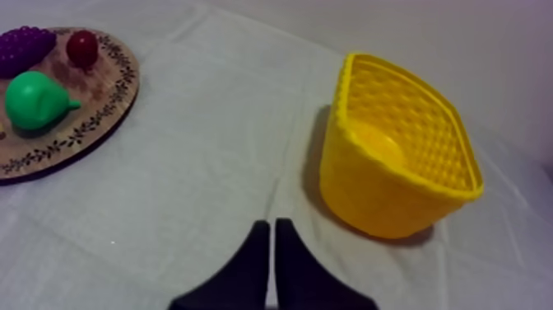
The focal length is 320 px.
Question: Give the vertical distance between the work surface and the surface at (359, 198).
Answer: 51 mm

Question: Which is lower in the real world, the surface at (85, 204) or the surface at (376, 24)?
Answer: the surface at (85, 204)

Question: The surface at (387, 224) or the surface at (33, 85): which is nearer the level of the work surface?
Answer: the surface at (387, 224)

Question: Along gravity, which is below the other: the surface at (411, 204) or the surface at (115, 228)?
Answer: the surface at (115, 228)

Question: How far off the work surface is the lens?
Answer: 261 mm

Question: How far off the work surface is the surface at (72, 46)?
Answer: 36 mm

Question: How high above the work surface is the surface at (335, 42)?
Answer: 20 mm

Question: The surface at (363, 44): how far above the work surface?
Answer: 40 mm

